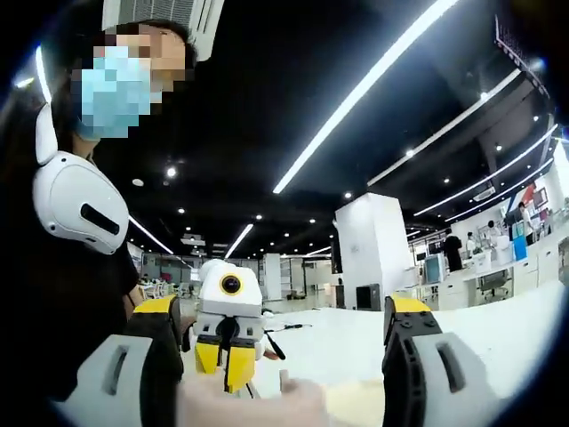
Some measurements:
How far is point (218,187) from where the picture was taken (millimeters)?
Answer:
3260 mm.
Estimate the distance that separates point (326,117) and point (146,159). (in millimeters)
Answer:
2745 mm.
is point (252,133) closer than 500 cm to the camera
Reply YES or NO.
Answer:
YES.
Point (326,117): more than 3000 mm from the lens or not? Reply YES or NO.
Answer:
NO.
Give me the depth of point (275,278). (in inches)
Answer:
219.9 in.
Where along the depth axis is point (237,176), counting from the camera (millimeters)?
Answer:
3047 mm.
